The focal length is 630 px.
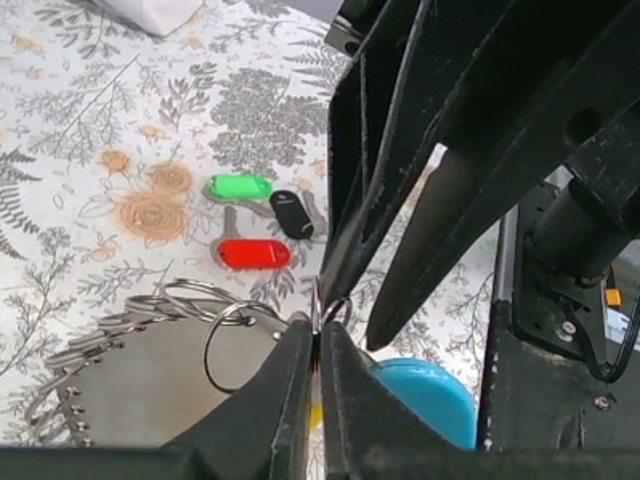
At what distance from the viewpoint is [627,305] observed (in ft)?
1.62

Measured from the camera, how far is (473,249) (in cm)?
47.8

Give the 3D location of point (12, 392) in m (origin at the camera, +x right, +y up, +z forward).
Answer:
(-0.145, -0.072, 0.292)

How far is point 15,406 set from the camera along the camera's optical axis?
28.8 centimetres

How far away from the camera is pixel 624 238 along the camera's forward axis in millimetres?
437

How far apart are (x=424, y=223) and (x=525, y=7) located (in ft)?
0.20

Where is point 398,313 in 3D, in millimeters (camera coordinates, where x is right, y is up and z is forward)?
(21, -20, 167)

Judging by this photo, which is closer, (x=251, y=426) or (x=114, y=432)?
(x=251, y=426)

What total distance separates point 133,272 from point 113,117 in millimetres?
148

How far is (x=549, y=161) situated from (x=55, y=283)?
28.0 cm

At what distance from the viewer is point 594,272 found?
46.2cm

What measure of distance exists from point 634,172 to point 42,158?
377 mm

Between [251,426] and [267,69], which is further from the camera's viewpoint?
[267,69]

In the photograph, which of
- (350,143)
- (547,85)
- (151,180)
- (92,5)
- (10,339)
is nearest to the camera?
(547,85)

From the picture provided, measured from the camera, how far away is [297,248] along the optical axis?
1.379 ft

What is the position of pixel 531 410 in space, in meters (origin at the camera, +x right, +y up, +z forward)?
(0.131, -0.106, 0.381)

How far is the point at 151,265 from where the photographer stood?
372mm

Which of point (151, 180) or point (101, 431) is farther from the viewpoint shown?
point (151, 180)

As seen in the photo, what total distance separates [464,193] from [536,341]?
0.30 metres

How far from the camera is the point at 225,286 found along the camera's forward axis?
0.38 m

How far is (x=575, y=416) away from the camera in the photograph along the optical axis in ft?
1.26

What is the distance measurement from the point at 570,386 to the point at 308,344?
0.33 metres

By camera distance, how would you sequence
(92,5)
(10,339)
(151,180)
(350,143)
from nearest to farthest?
1. (350,143)
2. (10,339)
3. (151,180)
4. (92,5)
